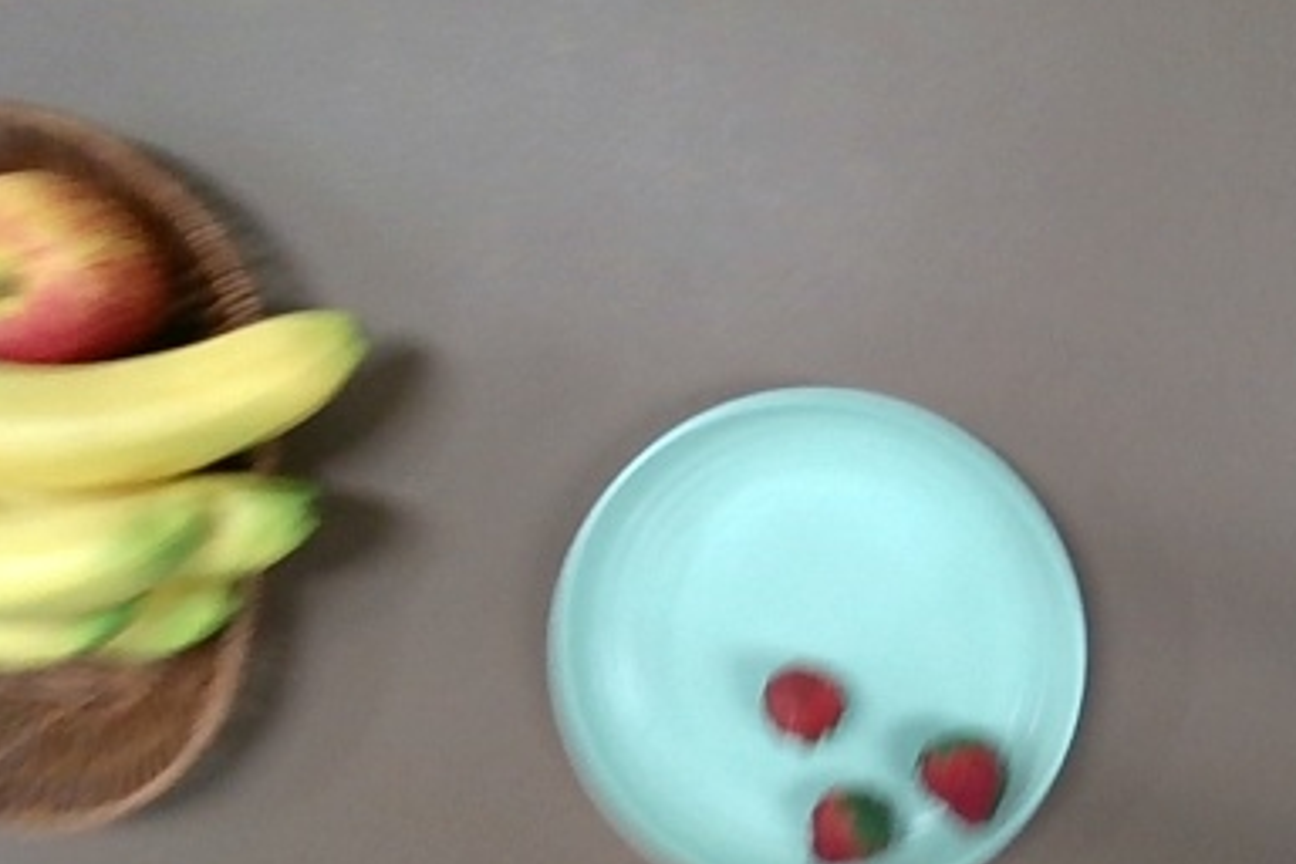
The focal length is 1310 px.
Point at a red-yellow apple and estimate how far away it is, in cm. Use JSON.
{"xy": [32, 258], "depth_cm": 44.4}
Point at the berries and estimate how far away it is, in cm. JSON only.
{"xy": [804, 707], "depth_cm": 50.5}
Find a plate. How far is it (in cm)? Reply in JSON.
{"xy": [771, 521], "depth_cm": 50.3}
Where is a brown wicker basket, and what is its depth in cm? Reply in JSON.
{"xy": [25, 757], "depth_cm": 54.1}
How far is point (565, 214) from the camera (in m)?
0.49
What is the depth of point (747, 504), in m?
0.50
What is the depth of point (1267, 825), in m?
0.51
